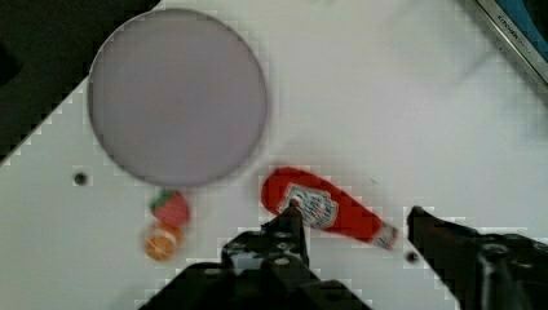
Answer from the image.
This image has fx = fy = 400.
**Locate the bottle and estimate the distance from the camera (m).**
(327, 208), 0.518 metres

**between point (26, 200) and point (287, 233) which is further from camera**
Given point (26, 200) and point (287, 233), the farther one from the lens is point (26, 200).

**Measure point (405, 151) to the toy strawberry at (171, 208), straight line.**
Between point (405, 151) and the toy strawberry at (171, 208), the distance is 0.328 metres.

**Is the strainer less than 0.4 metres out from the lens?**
I don't see any strainer in this image.

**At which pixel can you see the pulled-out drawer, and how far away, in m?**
I can't find the pulled-out drawer in this picture.

